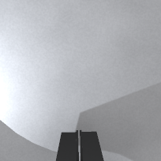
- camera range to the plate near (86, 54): 12.4 centimetres
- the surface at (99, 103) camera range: 13.1 centimetres
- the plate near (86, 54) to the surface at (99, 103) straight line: 2.3 centimetres
